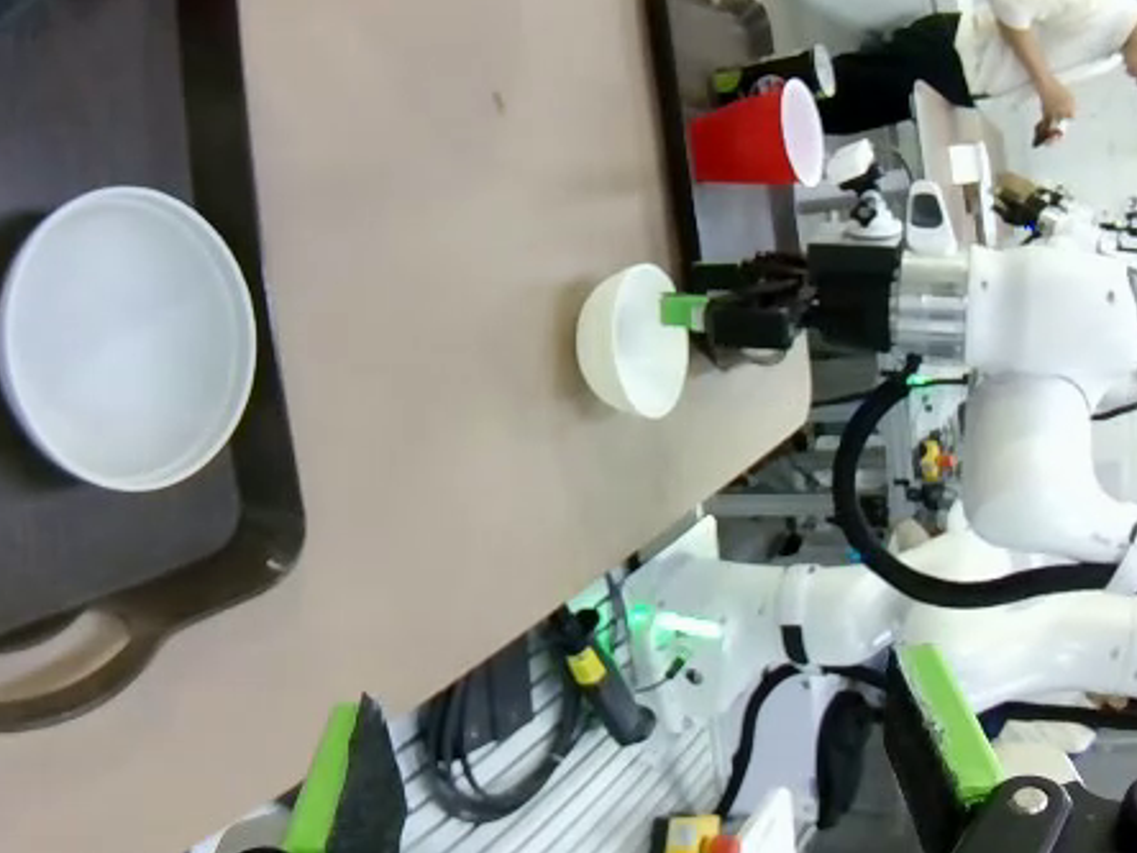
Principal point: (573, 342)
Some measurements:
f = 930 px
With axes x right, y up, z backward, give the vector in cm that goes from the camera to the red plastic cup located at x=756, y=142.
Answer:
(16.4, 17.9, -80.7)
